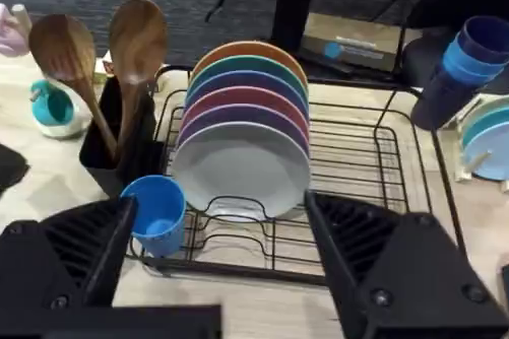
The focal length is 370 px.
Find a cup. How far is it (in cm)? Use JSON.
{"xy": [146, 191], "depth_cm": 44.7}
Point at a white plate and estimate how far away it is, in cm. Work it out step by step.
Location: (239, 160)
Edge pixels: (173, 162), (310, 177)
Apparent size = sqrt((310 - 173)^2 + (177 - 162)^2) = 138 px
True size ≈ 17.3 cm
Distance = focal length * true size / apparent size = 370 * 17.3 / 138 = 46.4 cm
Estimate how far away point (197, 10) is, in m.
1.88
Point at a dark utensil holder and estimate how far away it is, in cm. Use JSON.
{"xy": [113, 176], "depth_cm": 43.6}
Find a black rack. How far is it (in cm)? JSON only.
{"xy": [355, 146], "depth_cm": 61.2}
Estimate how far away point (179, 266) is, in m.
0.46
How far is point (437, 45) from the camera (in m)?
1.10
